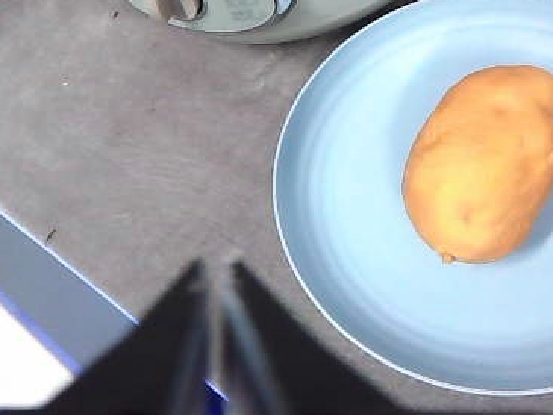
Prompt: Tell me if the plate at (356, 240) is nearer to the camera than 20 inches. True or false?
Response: true

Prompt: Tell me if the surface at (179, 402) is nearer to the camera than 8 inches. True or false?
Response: true

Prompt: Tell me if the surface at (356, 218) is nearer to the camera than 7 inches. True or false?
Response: false

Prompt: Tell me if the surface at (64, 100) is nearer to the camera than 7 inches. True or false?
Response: false

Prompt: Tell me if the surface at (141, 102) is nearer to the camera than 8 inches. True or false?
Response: false

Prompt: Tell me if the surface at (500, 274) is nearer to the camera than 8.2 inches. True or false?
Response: false

